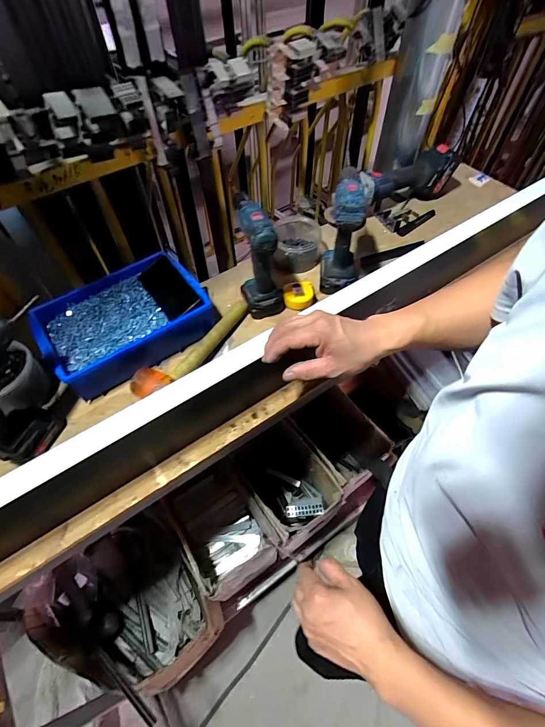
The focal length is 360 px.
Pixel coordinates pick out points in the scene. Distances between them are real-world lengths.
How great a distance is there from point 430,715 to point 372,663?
2.33 inches

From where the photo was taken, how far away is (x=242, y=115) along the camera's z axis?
0.78 meters

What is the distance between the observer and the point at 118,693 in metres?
0.77

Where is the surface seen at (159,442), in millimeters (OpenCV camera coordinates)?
(-183, 127, 578)

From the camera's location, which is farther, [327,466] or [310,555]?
[310,555]

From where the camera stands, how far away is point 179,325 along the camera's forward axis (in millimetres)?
657

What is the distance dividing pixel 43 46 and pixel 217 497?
3.693 ft

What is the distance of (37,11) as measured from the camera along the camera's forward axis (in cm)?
62.5

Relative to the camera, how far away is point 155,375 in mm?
615

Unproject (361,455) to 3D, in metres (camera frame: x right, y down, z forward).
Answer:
(0.316, 0.327, 1.263)

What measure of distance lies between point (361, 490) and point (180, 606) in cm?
65.6

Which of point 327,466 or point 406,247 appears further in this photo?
point 327,466

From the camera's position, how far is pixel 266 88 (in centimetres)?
75.4

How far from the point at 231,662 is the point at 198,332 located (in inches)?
44.01

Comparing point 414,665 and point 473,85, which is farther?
point 473,85

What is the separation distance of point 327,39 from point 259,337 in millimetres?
690

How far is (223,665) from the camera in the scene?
115.1cm

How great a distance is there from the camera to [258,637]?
1.19 meters

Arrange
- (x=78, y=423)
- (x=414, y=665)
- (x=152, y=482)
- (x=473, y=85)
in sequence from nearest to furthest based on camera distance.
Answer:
(x=414, y=665), (x=152, y=482), (x=78, y=423), (x=473, y=85)

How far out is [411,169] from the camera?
0.89 meters

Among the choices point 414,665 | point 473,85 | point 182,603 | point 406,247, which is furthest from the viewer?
point 473,85

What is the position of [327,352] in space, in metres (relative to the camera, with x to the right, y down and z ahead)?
(0.067, -0.014, 0.434)

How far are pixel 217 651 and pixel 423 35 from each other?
1.75 metres
